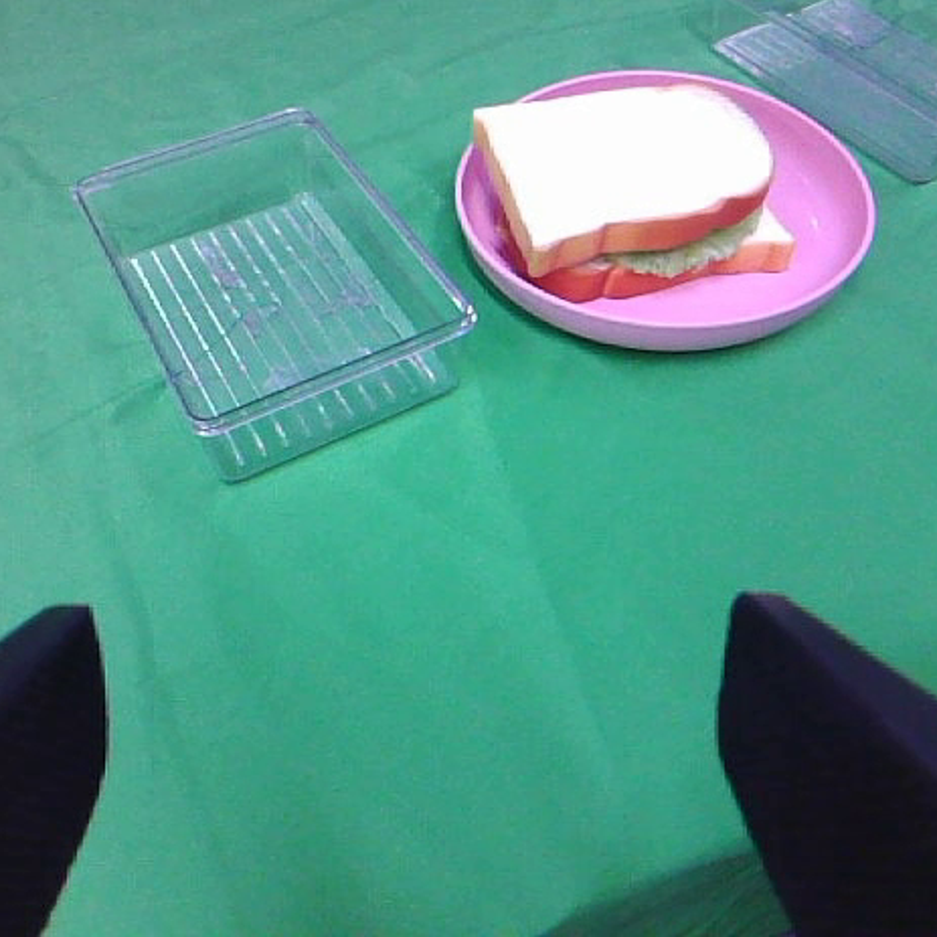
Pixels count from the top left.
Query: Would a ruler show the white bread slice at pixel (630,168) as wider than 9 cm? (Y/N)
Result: Y
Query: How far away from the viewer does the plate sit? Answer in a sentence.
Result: That's 53.8 cm.
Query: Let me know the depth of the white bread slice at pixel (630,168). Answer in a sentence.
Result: It's 49.1 cm away.
